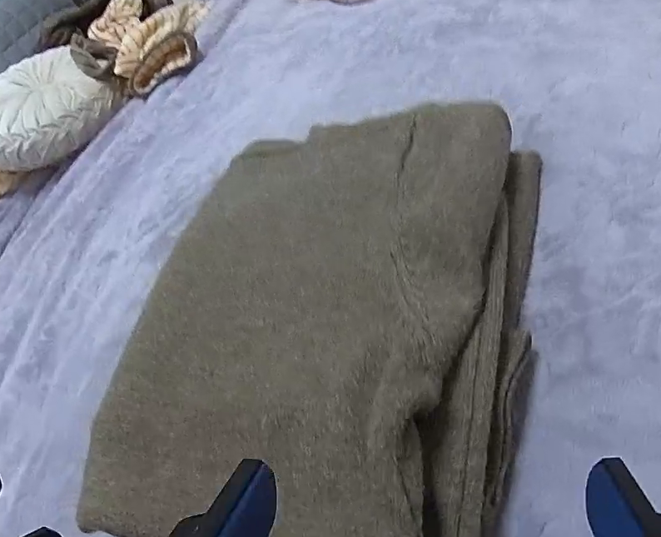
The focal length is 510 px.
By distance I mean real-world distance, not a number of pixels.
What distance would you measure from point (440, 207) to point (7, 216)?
95.5cm

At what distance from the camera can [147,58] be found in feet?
2.493

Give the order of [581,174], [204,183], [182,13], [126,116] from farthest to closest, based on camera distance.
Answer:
[182,13] → [126,116] → [204,183] → [581,174]

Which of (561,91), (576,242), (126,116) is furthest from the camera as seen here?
(126,116)

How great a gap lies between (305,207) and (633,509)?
8.82 inches

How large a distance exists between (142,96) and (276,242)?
656 millimetres

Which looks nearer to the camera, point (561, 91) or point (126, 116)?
point (561, 91)

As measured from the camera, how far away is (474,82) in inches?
13.34

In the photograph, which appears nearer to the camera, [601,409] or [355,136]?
[601,409]

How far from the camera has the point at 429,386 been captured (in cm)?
16.7

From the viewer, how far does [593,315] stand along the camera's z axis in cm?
18.9

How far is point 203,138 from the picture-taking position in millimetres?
530

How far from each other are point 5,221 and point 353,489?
0.977 metres

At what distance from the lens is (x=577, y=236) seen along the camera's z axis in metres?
0.219

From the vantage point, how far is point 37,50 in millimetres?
1004

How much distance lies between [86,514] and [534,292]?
24.3 cm

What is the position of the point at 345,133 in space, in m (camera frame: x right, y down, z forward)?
(0.008, -0.086, 0.321)

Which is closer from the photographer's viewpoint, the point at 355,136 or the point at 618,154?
the point at 618,154

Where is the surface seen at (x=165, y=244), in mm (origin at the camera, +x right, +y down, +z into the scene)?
(-145, -23, 432)

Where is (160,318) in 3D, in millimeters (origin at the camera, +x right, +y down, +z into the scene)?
(-89, 23, 255)

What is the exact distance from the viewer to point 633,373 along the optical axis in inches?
6.46

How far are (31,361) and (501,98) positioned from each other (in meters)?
0.477

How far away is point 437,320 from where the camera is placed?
0.188 metres
